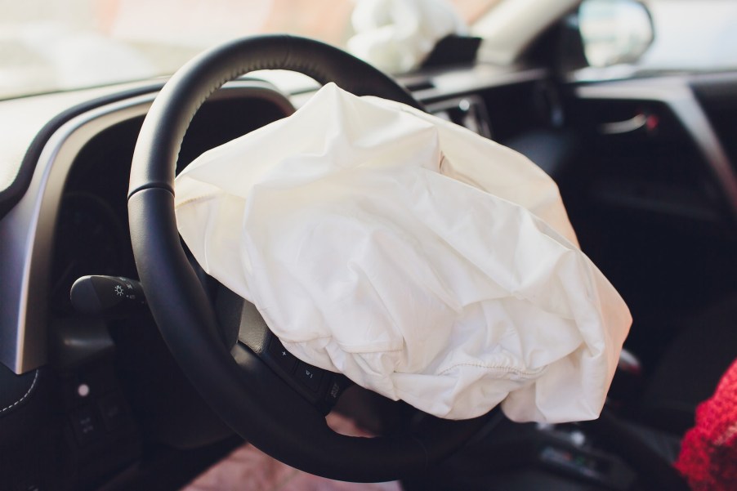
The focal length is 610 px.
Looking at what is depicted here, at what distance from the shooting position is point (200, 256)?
556 mm

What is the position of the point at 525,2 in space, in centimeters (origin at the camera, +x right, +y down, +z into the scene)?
(47, -73, 183)

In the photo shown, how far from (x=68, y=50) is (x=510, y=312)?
93cm

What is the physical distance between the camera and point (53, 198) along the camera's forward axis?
689mm

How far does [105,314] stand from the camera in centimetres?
55

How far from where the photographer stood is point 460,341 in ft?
1.83

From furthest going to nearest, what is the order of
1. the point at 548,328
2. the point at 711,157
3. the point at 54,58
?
the point at 711,157 > the point at 54,58 > the point at 548,328

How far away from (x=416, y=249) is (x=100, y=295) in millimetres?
281

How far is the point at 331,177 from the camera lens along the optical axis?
0.55 metres

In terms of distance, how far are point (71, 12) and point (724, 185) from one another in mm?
1546

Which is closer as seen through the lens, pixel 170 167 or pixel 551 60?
pixel 170 167

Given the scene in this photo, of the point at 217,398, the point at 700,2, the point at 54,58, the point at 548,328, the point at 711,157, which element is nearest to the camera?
the point at 217,398

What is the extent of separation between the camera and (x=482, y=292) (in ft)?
1.79

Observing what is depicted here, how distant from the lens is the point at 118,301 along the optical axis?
0.55 meters

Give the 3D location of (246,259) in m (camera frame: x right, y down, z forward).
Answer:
(-0.10, 0.01, 0.52)

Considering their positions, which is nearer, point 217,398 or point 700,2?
point 217,398

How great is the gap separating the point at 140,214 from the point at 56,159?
27cm

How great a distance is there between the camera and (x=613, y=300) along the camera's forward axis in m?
0.59

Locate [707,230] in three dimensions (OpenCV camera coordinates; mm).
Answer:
(910, -39, 1636)

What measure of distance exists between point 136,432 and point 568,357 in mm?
557

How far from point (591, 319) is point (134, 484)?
2.11 ft

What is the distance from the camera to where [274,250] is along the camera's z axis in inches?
20.8

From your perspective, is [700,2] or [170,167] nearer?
[170,167]
